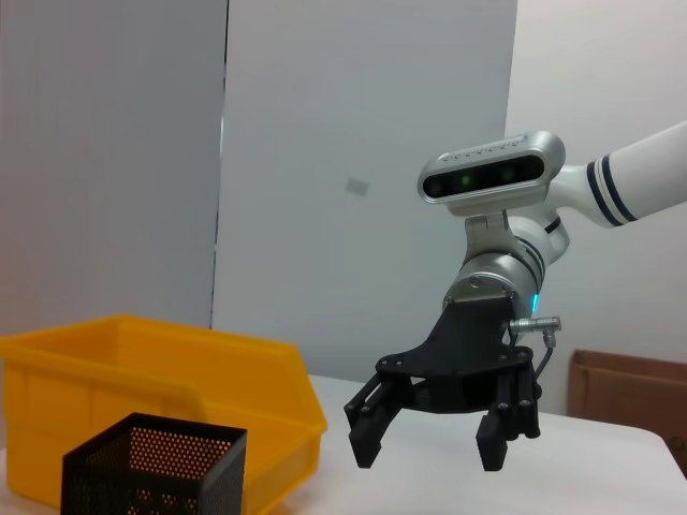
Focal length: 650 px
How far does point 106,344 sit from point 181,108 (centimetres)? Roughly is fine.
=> 36 cm
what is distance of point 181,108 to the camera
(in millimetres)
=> 825 mm
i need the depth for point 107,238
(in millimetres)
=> 704 mm
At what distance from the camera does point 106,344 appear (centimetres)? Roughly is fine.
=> 58 cm
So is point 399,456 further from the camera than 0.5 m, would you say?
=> yes
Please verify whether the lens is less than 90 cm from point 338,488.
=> yes
